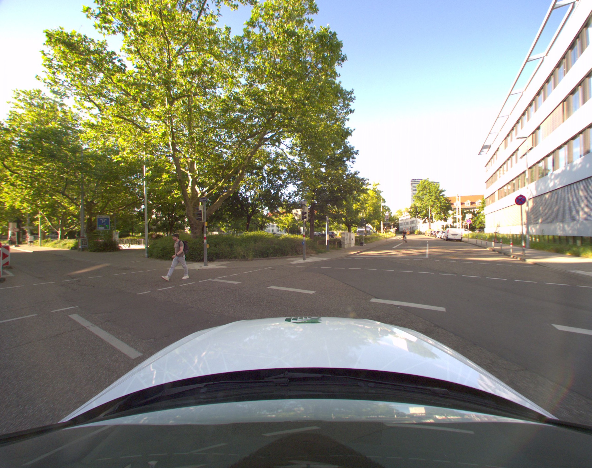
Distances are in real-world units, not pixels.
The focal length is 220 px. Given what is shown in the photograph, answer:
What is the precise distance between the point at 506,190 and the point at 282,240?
141 ft

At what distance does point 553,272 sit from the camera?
8.27 meters

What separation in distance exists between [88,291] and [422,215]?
8281 centimetres

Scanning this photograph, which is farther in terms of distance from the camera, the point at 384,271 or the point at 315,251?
the point at 315,251

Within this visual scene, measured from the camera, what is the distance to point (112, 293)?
6069 millimetres

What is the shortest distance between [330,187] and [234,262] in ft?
38.9

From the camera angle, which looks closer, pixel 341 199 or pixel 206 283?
pixel 206 283

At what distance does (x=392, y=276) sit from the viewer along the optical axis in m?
7.52

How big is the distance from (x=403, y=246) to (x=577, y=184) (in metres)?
13.6

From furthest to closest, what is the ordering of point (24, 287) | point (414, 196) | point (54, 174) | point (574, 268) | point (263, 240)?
point (414, 196) > point (54, 174) > point (263, 240) > point (574, 268) > point (24, 287)

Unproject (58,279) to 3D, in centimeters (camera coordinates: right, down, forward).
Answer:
(-924, 177, 848)

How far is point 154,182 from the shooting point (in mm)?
11972

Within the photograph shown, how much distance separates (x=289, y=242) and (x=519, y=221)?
3530 centimetres

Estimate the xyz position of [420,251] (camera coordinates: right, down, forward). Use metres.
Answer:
(8.86, 1.37, 16.32)

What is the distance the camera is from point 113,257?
649 inches

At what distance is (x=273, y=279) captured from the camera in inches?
306

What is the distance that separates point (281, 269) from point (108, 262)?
39.6 ft

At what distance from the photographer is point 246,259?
1295 centimetres

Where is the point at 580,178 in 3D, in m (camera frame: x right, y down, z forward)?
(21.50, -4.07, 16.96)

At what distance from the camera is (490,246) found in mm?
20122

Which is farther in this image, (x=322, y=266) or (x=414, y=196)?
(x=414, y=196)

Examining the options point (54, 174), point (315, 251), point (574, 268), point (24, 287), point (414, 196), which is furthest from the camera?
point (414, 196)

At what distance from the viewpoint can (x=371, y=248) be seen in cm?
2137
